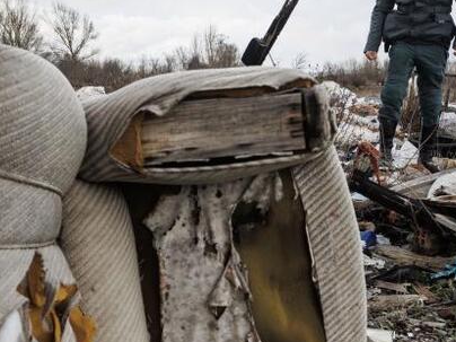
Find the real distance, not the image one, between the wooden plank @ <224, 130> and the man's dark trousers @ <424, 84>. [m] 3.315 m.
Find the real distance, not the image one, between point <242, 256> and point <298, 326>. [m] 0.218 m.
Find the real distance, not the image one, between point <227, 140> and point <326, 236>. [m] 0.344 m.
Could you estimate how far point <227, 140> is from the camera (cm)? 151.8 cm.
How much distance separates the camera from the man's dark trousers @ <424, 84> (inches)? 178.7 in.
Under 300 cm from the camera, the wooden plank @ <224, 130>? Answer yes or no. Yes.
